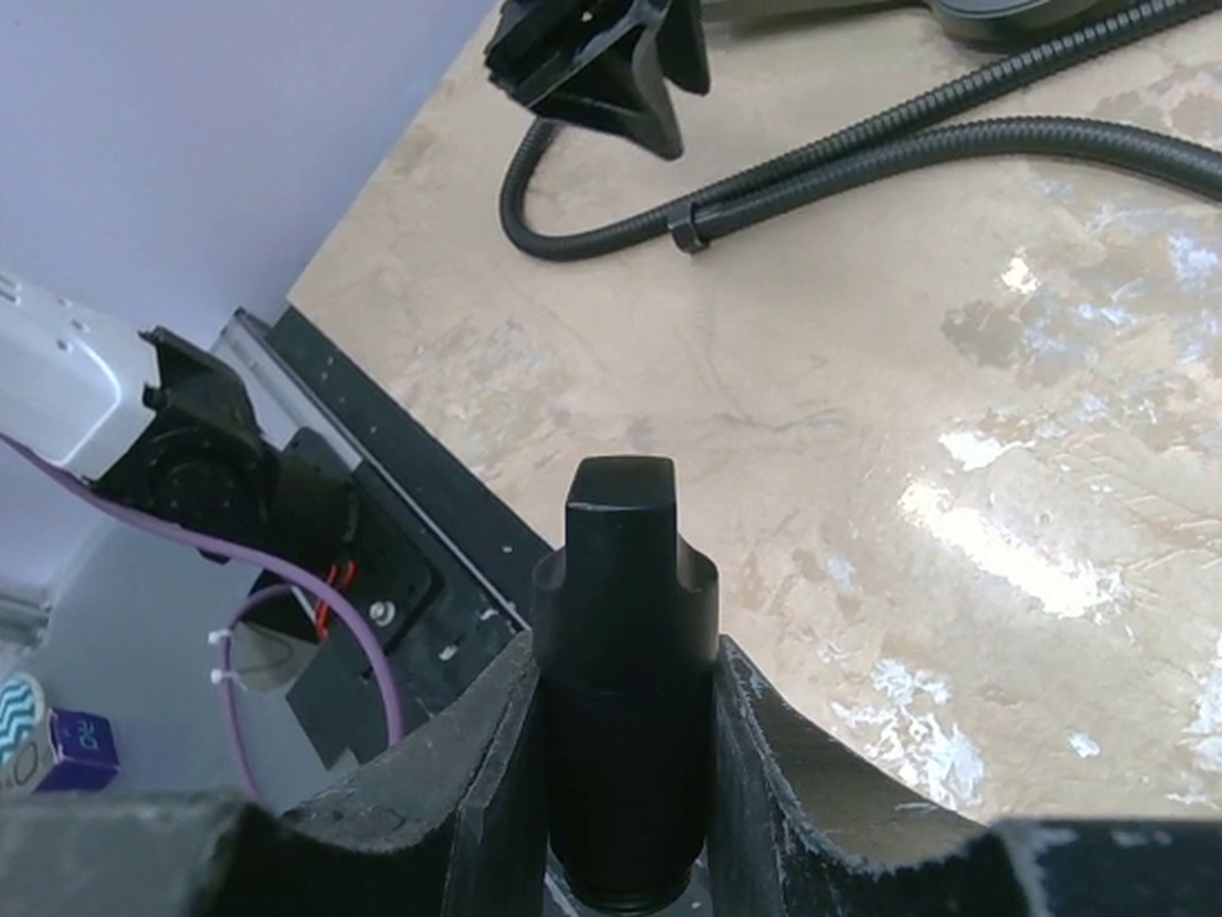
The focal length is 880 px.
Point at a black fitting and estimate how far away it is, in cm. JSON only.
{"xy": [626, 599], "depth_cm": 10.8}
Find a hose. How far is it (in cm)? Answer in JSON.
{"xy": [1007, 76], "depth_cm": 37.8}
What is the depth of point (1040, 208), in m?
0.36
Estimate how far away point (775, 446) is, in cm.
38.7
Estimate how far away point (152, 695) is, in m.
0.58
